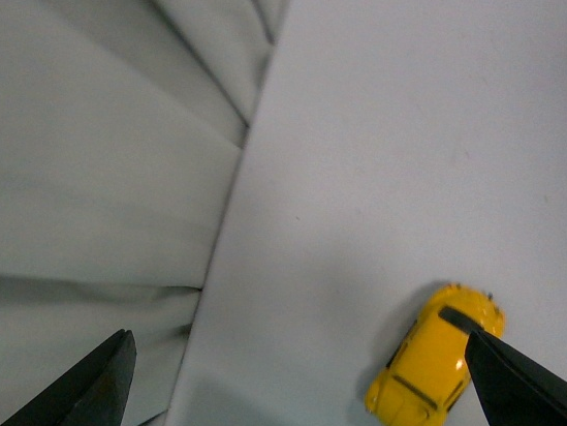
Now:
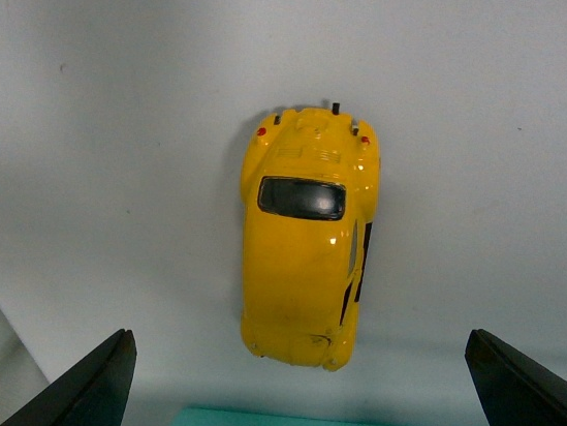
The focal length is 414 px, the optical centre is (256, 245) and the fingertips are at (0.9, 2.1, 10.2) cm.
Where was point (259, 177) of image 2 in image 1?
[442, 304]
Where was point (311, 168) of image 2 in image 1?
[471, 312]
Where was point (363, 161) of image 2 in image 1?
[496, 325]
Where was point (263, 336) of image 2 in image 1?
[387, 390]
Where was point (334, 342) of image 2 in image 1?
[430, 419]
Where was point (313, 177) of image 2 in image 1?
[471, 315]
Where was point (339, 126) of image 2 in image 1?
[489, 304]
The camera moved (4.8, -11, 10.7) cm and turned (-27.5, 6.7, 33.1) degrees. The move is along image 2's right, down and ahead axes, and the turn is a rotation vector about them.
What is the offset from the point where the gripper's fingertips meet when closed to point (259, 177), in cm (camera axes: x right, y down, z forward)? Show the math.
Match in image 1: (442, 304)
Lens distortion: small
Without the rotation = (442, 304) rotated by (27.5, -6.7, -33.1) degrees = (348, 4)
Shift in y = 4 - 177 = -173 px
Pixels from centre = 4 - 245 = -241 px
Depth = (focal length * move down - pixels from centre * move ahead) / shift = (414 * (-11) - (-241) * 10.7) / (-173) = (-4554 - (-2578.7)) / (-173) = -1975.3 / (-173) = 11.4 cm
Right of the camera = (x - centre x) * depth / focal length = (259 - 256) * 11.4 / 414 = 0.1 cm
Down from the camera = (y - centre y) * depth / focal length = (177 - 245) * 11.4 / 414 = -1.9 cm
Offset = (right, down, depth) - fingertips = (0.1, -1.9, 11.4) - (0.9, 2.1, 10.2) = (-0.8, -4.0, 1.2) cm
Would closing now pinch that exact spot? no
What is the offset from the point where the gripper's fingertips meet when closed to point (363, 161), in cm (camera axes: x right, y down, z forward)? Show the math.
Match in image 1: (496, 325)
Lens distortion: small
Without the rotation = (496, 325) rotated by (27.5, -6.7, -33.1) degrees = (404, -6)
Shift in y = -6 - 161 = -167 px
Pixels from centre = -6 - 245 = -251 px
Depth = (focal length * move down - pixels from centre * move ahead) / shift = (414 * (-11) - (-251) * 10.7) / (-167) = (-4554 - (-2685.7)) / (-167) = -1868.3 / (-167) = 11.2 cm
Right of the camera = (x - centre x) * depth / focal length = (363 - 256) * 11.2 / 414 = 2.9 cm
Down from the camera = (y - centre y) * depth / focal length = (161 - 245) * 11.2 / 414 = -2.3 cm
Offset = (right, down, depth) - fingertips = (2.9, -2.3, 11.2) - (0.9, 2.1, 10.2) = (2.0, -4.4, 1.0) cm
Would closing now pinch that exact spot? no
